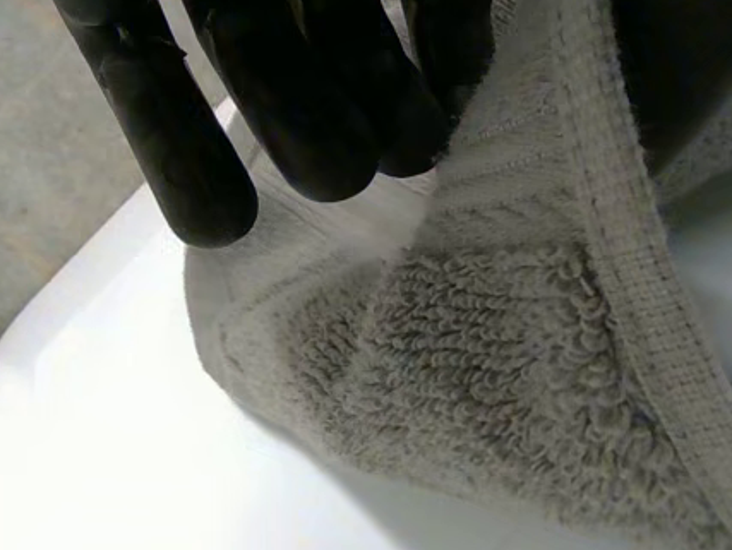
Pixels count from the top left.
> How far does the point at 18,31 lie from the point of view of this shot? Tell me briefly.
Close to 21.5 in.
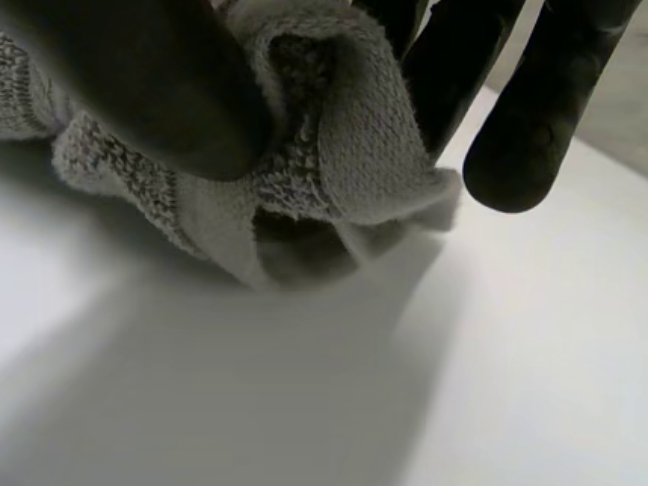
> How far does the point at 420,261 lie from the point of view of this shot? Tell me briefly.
Close to 12.7 in.
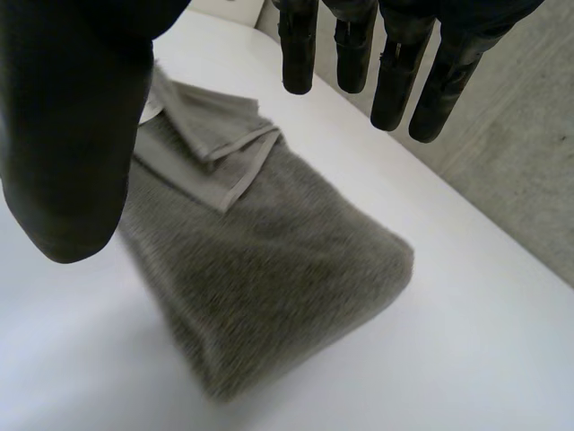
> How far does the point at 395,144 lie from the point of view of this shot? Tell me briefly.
Close to 25.7 in.
